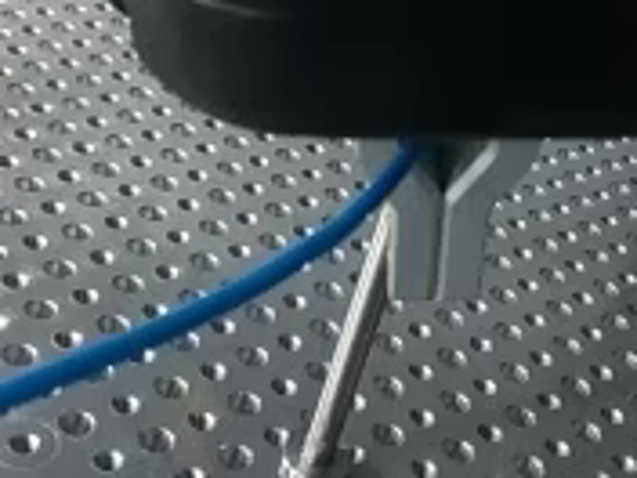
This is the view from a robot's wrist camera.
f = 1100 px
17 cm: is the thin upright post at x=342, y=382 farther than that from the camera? Yes
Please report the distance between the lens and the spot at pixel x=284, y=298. 34.0 cm
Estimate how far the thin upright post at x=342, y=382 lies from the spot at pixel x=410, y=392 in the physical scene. 6.0 cm
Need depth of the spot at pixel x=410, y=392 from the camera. 31.5 cm
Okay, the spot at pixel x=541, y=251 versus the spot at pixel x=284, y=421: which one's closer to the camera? The spot at pixel x=284, y=421
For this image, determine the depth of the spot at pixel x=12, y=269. 31.9 cm
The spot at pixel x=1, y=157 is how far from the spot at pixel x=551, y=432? 19.7 cm
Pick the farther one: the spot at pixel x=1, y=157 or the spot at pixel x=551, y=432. The spot at pixel x=1, y=157
